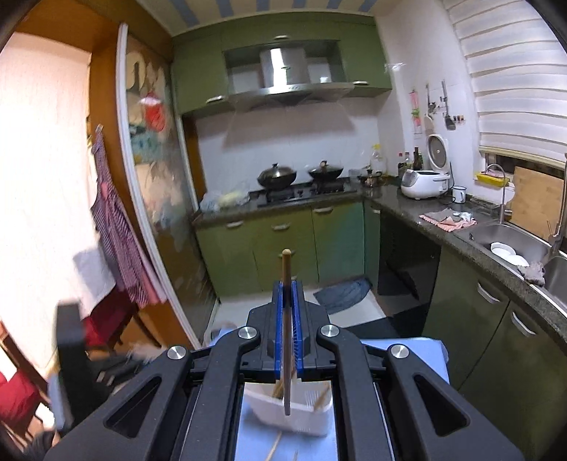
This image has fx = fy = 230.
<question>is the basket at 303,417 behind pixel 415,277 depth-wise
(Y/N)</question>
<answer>N.</answer>
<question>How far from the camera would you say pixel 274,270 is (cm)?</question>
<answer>Around 176.9 cm.</answer>
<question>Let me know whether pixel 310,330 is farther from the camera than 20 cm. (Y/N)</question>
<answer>N.</answer>
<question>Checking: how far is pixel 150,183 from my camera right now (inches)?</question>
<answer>Around 43.6 in.</answer>
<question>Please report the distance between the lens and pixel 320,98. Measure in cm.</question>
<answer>Around 169.5 cm.</answer>
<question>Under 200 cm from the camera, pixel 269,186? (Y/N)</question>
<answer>Y.</answer>
